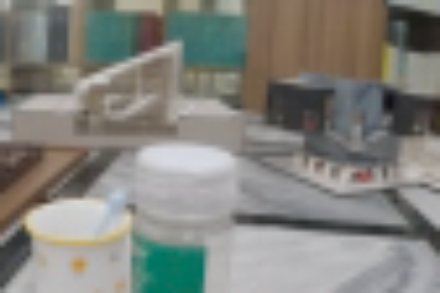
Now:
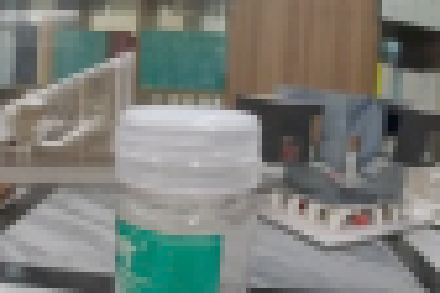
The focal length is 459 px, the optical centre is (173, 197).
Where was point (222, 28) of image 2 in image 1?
[241, 11]
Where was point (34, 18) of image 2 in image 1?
[65, 0]
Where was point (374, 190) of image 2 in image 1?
[375, 155]
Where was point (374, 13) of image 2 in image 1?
out of view
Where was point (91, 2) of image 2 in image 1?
out of view
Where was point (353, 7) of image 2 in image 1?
out of view
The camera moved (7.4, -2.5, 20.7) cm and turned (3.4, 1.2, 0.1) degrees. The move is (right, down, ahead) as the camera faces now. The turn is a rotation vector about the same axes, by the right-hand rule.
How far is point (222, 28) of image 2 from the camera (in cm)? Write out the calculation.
Same point in image 1: (241, 11)
Lens distortion: too large to triangulate
Depth by eye ≈ 214.1 cm
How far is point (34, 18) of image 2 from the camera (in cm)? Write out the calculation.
Same point in image 1: (65, 0)
Lens distortion: too large to triangulate
Depth by eye ≈ 223.8 cm
